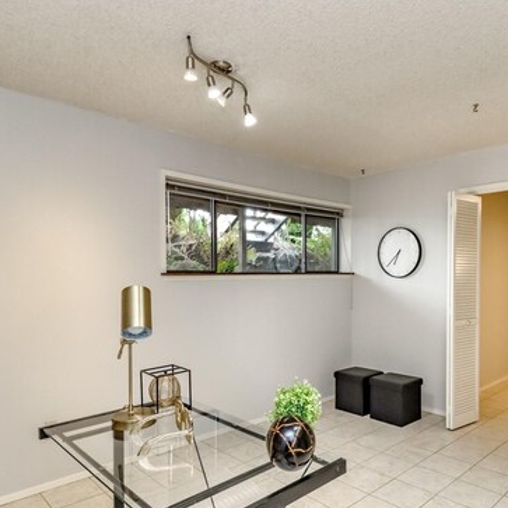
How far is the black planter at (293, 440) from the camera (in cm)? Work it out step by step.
Opposite edges: (290, 415), (290, 471)
Physical size ≈ 21.2 cm
Apparent size = 471 - 415 = 56 px
Focal length ≈ 430 px
Depth = focal length × physical size / apparent size = 430 × 21.2 / 56 = 162.8 cm
